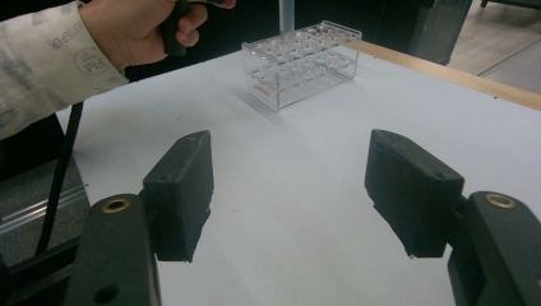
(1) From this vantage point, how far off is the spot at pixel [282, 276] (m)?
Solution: Looks like 0.209 meters.
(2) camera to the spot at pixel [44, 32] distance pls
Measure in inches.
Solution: It's about 9.4 inches away.
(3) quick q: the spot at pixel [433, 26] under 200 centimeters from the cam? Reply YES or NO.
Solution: YES
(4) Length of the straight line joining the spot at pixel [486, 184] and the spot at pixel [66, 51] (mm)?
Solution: Roughly 412 millimeters in a straight line.
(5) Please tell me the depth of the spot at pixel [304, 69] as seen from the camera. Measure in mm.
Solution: About 372 millimeters from the camera.
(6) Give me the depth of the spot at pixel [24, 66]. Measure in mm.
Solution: Its depth is about 243 millimeters.
